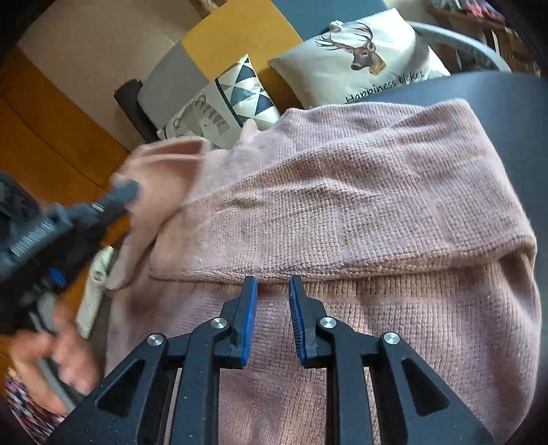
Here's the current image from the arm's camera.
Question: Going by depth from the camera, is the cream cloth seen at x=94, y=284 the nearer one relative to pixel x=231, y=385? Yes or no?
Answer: no

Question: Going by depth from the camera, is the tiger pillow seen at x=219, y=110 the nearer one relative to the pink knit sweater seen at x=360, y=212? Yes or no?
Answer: no

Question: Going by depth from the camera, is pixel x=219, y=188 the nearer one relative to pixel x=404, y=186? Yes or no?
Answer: no

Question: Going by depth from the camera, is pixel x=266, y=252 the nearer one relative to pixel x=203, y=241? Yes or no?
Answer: yes

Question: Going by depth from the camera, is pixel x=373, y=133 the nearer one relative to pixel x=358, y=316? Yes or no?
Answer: no

